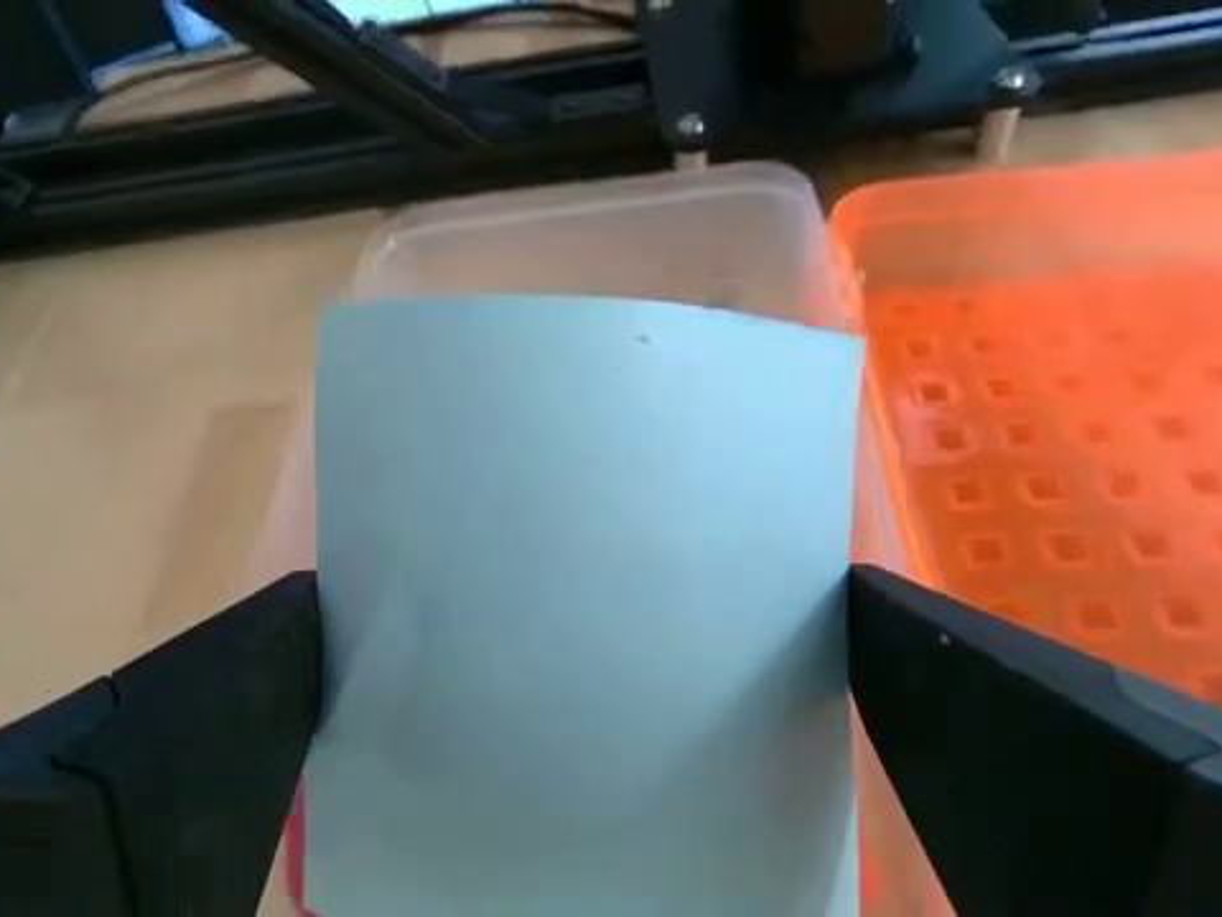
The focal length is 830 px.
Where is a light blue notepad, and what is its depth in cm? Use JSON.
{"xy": [581, 599], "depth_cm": 8.5}
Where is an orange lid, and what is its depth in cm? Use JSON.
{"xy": [1111, 434], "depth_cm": 19.8}
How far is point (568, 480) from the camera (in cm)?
8.4
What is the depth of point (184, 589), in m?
0.222
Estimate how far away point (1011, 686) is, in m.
0.073
